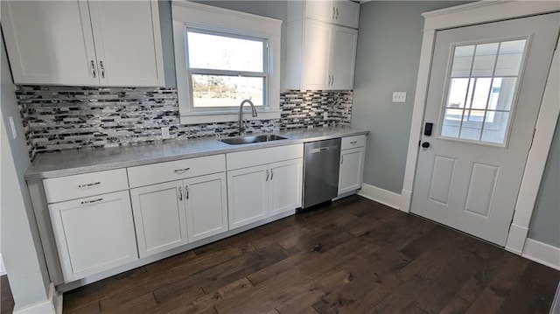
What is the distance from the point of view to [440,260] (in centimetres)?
229

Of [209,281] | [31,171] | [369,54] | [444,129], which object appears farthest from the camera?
[369,54]

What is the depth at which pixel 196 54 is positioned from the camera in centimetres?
258

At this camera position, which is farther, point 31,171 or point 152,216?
point 152,216

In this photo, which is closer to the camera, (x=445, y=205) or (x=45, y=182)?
(x=45, y=182)

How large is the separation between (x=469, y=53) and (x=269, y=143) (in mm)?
2007

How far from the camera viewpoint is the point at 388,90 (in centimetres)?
315

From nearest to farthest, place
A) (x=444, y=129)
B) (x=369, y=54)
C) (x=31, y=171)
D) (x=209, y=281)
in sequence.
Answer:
(x=31, y=171)
(x=209, y=281)
(x=444, y=129)
(x=369, y=54)

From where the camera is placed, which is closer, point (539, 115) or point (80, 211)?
point (80, 211)

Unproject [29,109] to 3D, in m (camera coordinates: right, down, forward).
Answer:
(-1.82, -0.34, 1.96)

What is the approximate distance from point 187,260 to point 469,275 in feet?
7.40

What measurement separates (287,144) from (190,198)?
106 centimetres

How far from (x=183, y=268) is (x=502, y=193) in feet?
9.28

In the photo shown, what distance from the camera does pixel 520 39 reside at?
2176 mm

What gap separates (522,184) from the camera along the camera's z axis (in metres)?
2.28

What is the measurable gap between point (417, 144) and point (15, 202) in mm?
3327

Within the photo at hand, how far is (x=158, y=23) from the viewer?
2041 millimetres

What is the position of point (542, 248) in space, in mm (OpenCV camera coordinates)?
(2186, 764, 2238)

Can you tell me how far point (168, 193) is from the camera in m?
2.07

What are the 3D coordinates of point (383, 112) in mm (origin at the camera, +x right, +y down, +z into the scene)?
(1248, -537, 3242)

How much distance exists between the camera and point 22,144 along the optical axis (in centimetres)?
168

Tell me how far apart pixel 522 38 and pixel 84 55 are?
3299 mm

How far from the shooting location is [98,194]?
179 cm
